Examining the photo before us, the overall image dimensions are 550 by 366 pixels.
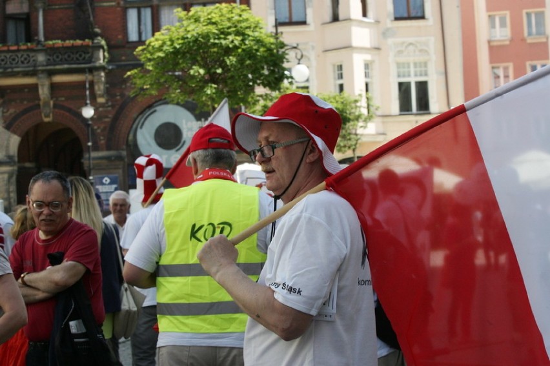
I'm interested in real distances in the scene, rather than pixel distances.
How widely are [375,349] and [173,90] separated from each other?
20956 millimetres

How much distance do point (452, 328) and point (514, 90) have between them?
82 cm

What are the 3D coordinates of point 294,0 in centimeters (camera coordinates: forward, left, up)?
(3216, -74, 711)

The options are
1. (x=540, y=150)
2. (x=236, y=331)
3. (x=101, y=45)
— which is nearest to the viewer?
(x=540, y=150)

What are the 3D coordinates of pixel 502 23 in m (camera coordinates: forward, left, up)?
(41.66, -11.48, 8.04)

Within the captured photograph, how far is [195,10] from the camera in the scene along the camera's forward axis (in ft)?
77.2

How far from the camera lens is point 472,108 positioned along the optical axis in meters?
2.83

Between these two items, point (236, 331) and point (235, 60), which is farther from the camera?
point (235, 60)

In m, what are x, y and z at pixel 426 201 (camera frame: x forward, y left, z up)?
(2.90, -0.53, -0.06)

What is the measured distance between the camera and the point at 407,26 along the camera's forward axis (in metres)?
32.6

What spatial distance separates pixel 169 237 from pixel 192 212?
0.63 ft

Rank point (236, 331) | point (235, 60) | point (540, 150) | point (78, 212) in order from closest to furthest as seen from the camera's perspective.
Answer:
1. point (540, 150)
2. point (236, 331)
3. point (78, 212)
4. point (235, 60)

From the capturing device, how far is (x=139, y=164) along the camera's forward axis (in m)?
8.45

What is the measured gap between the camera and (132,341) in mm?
7152

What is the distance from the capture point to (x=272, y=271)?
288cm

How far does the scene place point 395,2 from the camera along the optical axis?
108 ft

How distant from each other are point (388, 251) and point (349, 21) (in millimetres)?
29366

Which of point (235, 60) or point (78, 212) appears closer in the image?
point (78, 212)

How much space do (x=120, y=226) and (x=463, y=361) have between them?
8.40 m

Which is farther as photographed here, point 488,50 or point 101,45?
point 488,50

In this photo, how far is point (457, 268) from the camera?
110 inches

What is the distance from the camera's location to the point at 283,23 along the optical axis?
105 feet

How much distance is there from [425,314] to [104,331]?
3.99m
